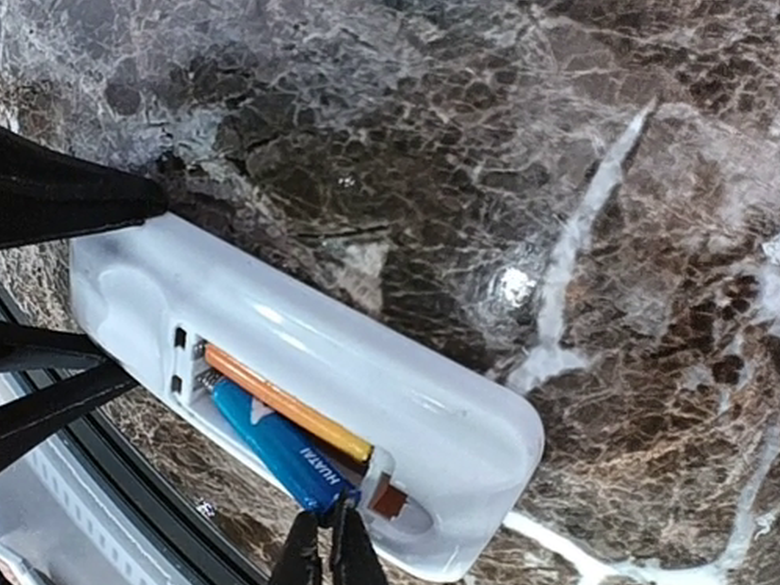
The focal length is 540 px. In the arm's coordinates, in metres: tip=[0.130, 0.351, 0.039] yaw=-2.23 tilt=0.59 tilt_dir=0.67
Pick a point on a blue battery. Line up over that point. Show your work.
Blue battery: pixel (282, 446)
Spot straight below the gripper: (396, 453)
Offset right in the picture ~ -0.015 m
Offset up in the picture ~ 0.010 m
Picture right, in the arm's axes = (cos(yaw), sin(yaw)) = (cos(-2.23), sin(-2.23)) = (-0.612, -0.790)
Picture up, in the arm's axes = (-sin(yaw), cos(yaw)) = (0.790, -0.612)
Move = offset right * picture right + offset up * picture up = -0.015 * (-0.612, -0.790) + 0.010 * (0.790, -0.612) = (0.017, 0.006) m
New position = tip + move = (0.130, 0.351) + (0.017, 0.006) = (0.147, 0.357) m
Distance to move = sqrt(0.017**2 + 0.006**2) = 0.018 m
Already lined up (within 0.02 m)? 0.018 < 0.02, so yes
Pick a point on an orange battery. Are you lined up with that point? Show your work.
Orange battery: pixel (257, 386)
Spot straight below the gripper: (396, 453)
Offset right in the picture ~ -0.024 m
Offset up in the picture ~ 0.019 m
Picture right, in the arm's axes = (cos(yaw), sin(yaw)) = (cos(-2.23), sin(-2.23)) = (-0.612, -0.790)
Picture up, in the arm's axes = (-sin(yaw), cos(yaw)) = (0.790, -0.612)
Move = offset right * picture right + offset up * picture up = -0.024 * (-0.612, -0.790) + 0.019 * (0.790, -0.612) = (0.030, 0.007) m
New position = tip + move = (0.130, 0.351) + (0.030, 0.007) = (0.160, 0.358) m
Distance to move = sqrt(0.030**2 + 0.007**2) = 0.031 m
Lined up (within 0.02 m)? 0.031 >= 0.02, so no
